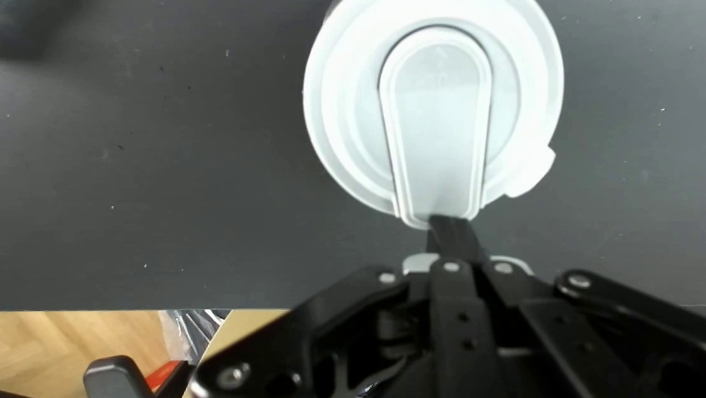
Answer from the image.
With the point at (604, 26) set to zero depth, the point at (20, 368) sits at 1169mm.
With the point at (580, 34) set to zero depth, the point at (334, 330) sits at -265mm.
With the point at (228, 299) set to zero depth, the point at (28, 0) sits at -118mm.
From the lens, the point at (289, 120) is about 396mm away.
